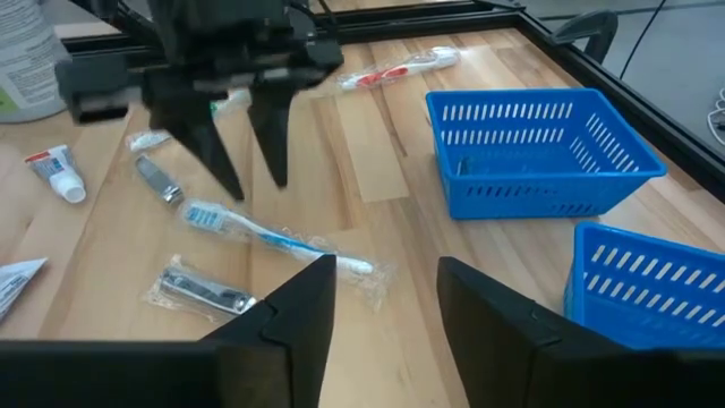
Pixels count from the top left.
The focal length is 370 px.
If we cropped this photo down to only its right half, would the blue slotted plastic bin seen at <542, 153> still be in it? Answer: Yes
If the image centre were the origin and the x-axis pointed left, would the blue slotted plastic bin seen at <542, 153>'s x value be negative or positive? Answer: Negative
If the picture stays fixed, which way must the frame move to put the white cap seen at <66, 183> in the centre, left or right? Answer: Left
